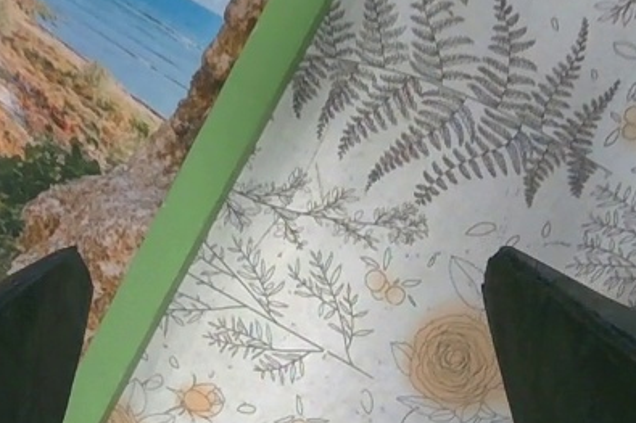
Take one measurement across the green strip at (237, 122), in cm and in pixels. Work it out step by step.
True span ≈ 2.2 cm
Edges: (212, 109), (259, 134)
Span in pixels = √((259 - 212)² + (134 - 109)²) = 53 px
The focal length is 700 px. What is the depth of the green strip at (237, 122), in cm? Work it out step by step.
Depth = focal length × true span / span in pixels = 700 × 2.2 / 53 = 29.1 cm
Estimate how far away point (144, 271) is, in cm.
30.4
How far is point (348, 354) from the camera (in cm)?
30.8
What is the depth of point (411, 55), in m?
0.29
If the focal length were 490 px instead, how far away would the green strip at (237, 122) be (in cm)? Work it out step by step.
Depth = focal length × true span / span in pixels = 490 × 2.2 / 53 = 20.3 cm
